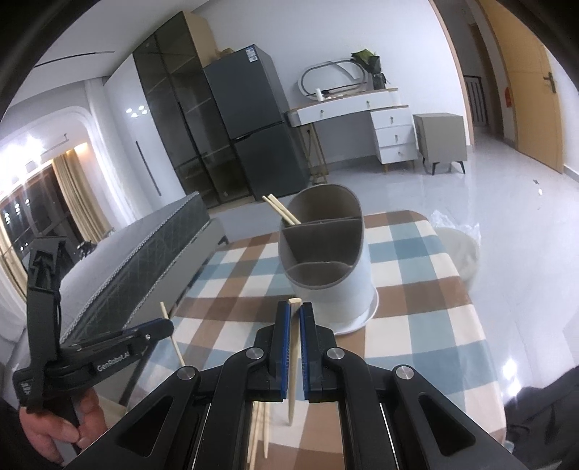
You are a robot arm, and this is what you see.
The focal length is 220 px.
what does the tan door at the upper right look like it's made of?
it looks like it's made of wood.
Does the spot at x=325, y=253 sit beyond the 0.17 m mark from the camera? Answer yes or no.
yes
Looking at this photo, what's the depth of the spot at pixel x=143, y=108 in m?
The spot at pixel x=143, y=108 sits about 1.617 m away.
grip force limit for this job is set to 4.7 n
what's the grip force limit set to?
the grip force limit is 4.7 n.
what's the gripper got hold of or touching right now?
looks like a light wooden chopstick
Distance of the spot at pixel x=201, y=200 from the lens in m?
The spot at pixel x=201, y=200 sits about 1.198 m away.
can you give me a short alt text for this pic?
gripper over a checkered tablecloth in a bright room
